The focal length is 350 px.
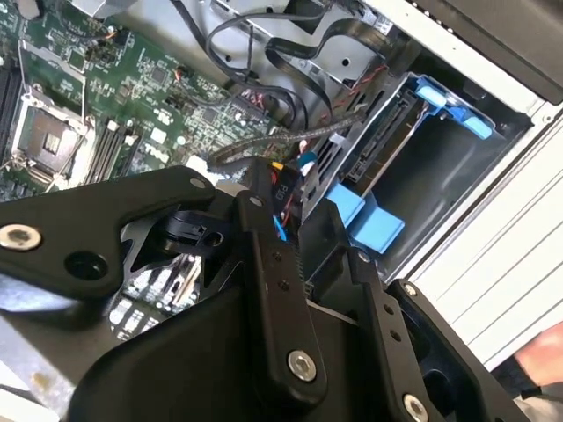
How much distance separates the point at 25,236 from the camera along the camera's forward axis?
0.215ft

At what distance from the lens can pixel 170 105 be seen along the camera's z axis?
0.340 meters

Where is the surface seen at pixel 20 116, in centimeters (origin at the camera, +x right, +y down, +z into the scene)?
(-27.0, -9.7, 35.8)

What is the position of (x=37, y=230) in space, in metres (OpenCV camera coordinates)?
(-0.048, 0.004, 0.068)

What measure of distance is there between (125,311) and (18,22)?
322 millimetres

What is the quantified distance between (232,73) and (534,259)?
1.243ft

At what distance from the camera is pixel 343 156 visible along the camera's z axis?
222 mm

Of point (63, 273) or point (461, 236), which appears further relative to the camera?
point (461, 236)

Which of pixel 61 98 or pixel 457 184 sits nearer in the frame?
pixel 457 184

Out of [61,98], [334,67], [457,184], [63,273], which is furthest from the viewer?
[61,98]

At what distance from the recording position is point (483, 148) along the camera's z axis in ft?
0.692

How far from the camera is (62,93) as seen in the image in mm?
347

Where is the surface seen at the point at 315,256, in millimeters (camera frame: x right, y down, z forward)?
(14, 18, 136)

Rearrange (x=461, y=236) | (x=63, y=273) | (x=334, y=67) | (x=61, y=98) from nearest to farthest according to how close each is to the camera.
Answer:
(x=63, y=273)
(x=334, y=67)
(x=61, y=98)
(x=461, y=236)

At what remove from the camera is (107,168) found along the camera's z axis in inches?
13.92

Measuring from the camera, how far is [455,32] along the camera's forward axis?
0.164 metres

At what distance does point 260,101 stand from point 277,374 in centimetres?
29.6

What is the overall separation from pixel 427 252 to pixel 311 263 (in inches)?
4.35

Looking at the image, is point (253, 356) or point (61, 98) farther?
point (61, 98)

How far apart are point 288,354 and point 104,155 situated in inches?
13.79

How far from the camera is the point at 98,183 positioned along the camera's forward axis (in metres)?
0.087

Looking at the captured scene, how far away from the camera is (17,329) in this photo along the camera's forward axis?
6.1 cm
